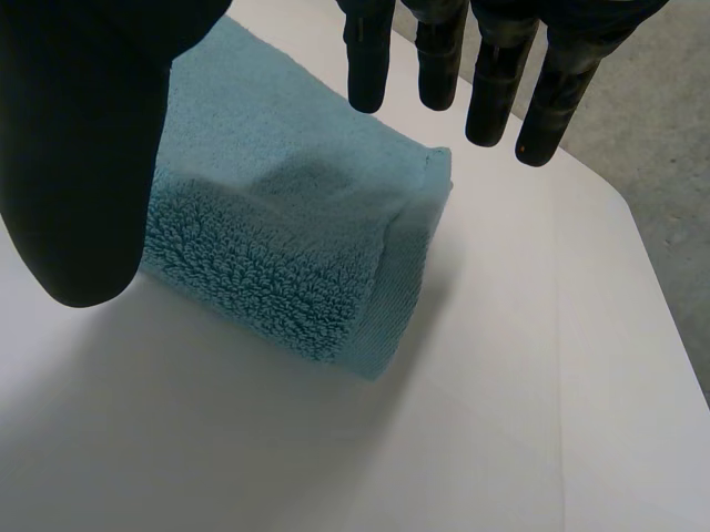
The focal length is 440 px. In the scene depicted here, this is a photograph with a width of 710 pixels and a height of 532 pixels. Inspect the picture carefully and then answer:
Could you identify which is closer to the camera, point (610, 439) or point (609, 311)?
point (610, 439)

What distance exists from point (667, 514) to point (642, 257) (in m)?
0.312

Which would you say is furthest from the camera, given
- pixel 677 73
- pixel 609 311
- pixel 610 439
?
pixel 677 73

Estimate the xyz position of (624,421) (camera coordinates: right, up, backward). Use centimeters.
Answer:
(14.3, -8.4, -22.7)

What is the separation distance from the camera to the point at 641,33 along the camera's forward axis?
51.7cm

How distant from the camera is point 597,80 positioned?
1.821 feet

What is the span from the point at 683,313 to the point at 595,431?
1.993 feet

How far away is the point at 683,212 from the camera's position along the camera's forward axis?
59.5cm

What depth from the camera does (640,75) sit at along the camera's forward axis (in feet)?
1.764

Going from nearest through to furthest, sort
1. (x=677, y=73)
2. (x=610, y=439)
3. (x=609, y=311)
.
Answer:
1. (x=610, y=439)
2. (x=609, y=311)
3. (x=677, y=73)

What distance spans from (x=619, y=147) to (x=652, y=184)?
7.0 centimetres

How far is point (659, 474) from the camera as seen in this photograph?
0.214 m

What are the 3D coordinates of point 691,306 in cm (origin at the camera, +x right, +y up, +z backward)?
(51.8, -6.7, -65.9)

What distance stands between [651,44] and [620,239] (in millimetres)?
264

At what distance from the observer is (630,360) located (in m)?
0.275

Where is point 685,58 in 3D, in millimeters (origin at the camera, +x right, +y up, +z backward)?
(396, 243, -514)

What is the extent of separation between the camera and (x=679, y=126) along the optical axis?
0.549 meters

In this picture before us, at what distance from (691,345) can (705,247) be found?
0.589 feet

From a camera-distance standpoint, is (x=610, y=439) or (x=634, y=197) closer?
(x=610, y=439)

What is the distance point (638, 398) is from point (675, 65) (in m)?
0.473

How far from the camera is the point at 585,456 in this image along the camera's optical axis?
194 mm

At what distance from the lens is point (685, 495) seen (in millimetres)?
214
